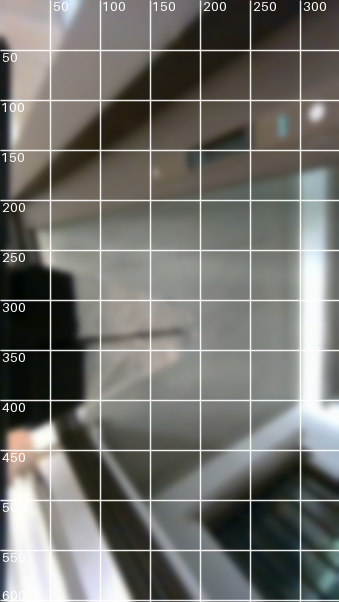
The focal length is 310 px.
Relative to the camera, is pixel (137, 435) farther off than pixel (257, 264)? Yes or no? no
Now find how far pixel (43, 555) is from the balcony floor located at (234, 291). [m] Looks like 1.48 m.
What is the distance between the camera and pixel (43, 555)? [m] It's roughly 0.93 m from the lens.
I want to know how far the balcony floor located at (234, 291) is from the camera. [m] It's about 1.84 m away.
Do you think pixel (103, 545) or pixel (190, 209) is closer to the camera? That would be pixel (103, 545).
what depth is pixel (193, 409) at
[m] 1.82 m.
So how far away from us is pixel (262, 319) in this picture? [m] Somewhere near 2.02 m.
